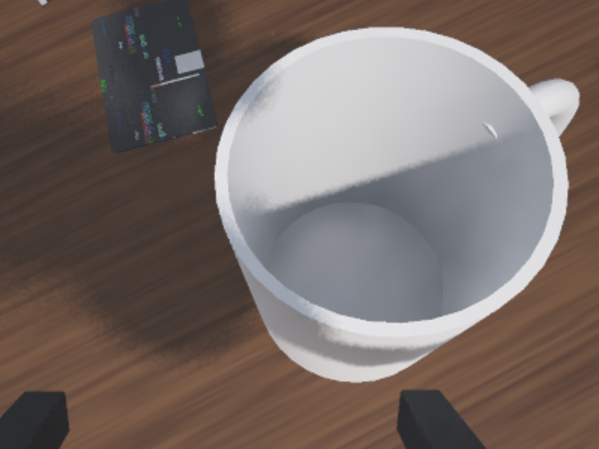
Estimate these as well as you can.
> How far away from the viewer does the mug @ (389, 194) sit?
A: 8 inches B: 15 inches C: 49 inches D: 27 inches
A: 8 inches
> How far away from the viewer does the card @ (152, 75) sit?
A: 5 inches B: 10 inches
B: 10 inches
> How far away from the viewer does the spot at (506, 74) sit?
A: 11 inches B: 50 inches C: 23 inches D: 5 inches
D: 5 inches
